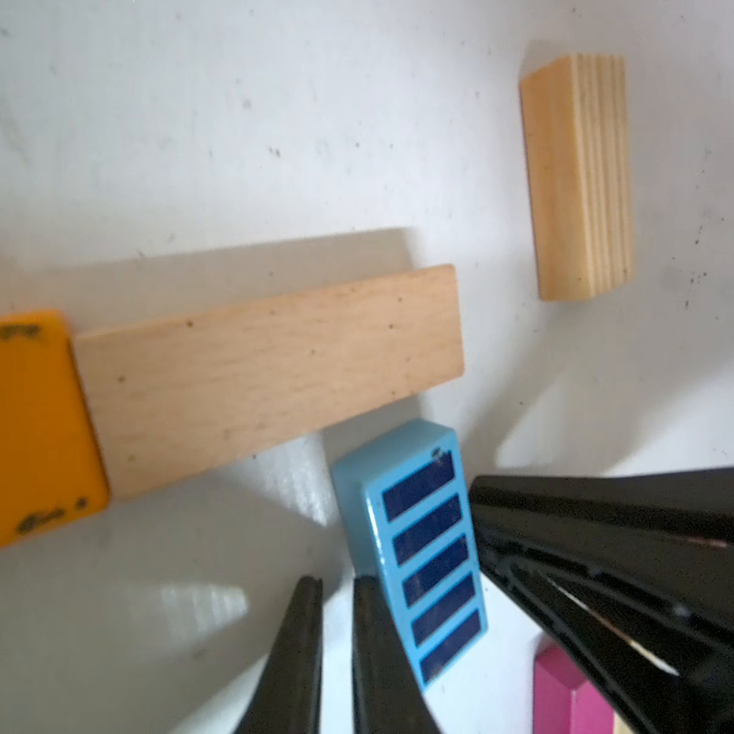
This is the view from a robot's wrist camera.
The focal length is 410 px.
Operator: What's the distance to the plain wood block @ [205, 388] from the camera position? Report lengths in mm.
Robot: 67 mm.
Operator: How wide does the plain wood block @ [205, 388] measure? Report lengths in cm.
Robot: 2.4 cm.
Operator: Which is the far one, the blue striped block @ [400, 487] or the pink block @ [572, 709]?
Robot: The pink block.
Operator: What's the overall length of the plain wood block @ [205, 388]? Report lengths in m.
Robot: 0.072 m.
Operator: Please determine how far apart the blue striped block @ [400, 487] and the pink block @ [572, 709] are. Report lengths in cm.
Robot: 11.4 cm.
